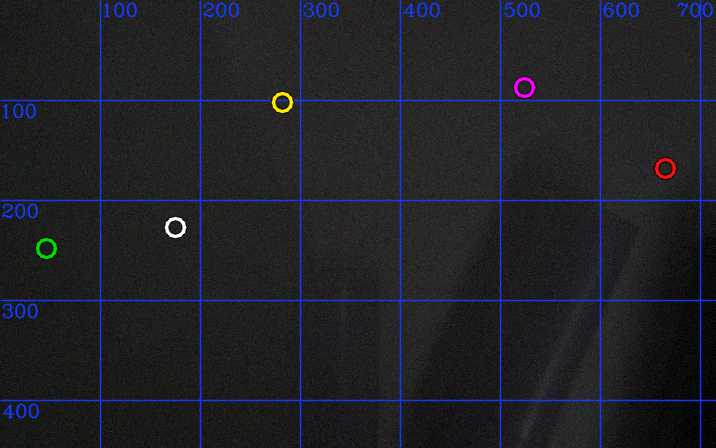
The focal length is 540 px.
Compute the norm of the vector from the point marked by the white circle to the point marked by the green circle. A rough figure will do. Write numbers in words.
twenty-four millimetres
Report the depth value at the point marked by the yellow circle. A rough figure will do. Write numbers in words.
ninety-eight millimetres
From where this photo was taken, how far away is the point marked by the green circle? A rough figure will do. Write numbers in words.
ninety-eight millimetres
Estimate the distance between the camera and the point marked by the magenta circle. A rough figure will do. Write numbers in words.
one hundred three millimetres
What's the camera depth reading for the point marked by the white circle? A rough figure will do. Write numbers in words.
one hundred millimetres
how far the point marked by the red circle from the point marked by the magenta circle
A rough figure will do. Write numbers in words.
thirty-three millimetres
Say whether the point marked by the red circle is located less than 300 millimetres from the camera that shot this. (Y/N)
Y
